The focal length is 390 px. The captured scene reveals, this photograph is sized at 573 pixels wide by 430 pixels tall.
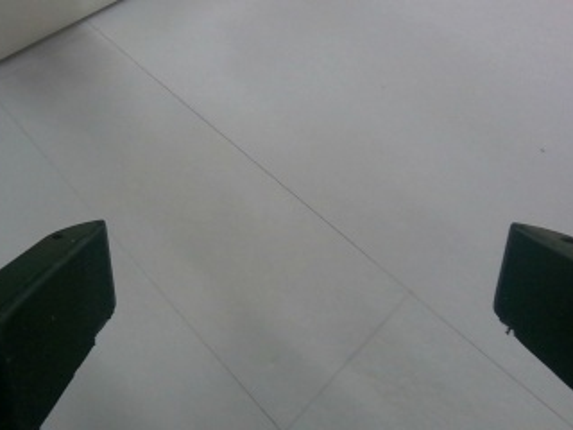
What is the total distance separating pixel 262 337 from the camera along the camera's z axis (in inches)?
7.54

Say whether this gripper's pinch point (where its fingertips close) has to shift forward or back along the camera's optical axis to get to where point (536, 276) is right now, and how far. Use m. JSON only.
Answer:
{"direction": "back", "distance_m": 0.030}

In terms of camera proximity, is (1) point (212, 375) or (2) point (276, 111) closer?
(1) point (212, 375)

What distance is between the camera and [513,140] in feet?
0.836

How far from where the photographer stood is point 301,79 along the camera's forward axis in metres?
0.278

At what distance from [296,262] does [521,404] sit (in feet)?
0.398

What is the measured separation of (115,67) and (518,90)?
28.8 centimetres

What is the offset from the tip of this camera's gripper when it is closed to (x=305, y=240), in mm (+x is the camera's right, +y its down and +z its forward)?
(7, 8, 104)

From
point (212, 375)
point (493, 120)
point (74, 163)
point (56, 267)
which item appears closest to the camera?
point (56, 267)

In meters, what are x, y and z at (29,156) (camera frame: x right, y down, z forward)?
(-0.165, -0.037, 0.241)

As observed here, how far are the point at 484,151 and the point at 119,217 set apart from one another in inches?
8.93

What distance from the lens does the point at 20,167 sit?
0.775 ft

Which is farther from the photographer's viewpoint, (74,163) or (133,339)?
(74,163)

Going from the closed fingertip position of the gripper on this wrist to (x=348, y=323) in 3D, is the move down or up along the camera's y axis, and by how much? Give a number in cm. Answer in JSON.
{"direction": "down", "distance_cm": 4.8}

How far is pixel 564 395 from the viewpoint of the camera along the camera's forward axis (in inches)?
7.21

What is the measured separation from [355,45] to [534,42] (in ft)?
0.444

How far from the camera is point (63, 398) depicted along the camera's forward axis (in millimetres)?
175

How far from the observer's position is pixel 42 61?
282 mm

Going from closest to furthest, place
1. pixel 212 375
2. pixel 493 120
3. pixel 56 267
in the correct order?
pixel 56 267, pixel 212 375, pixel 493 120

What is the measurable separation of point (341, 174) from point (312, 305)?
83mm

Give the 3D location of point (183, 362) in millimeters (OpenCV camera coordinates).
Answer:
(-50, 71, 185)

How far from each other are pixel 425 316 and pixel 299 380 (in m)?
0.071

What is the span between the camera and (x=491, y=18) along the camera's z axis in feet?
1.033

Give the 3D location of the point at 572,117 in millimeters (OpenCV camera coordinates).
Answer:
(188, -64, 265)

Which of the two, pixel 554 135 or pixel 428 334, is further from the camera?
pixel 554 135

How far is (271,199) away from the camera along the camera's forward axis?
22.9 cm

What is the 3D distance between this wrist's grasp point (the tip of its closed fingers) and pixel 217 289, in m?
0.103
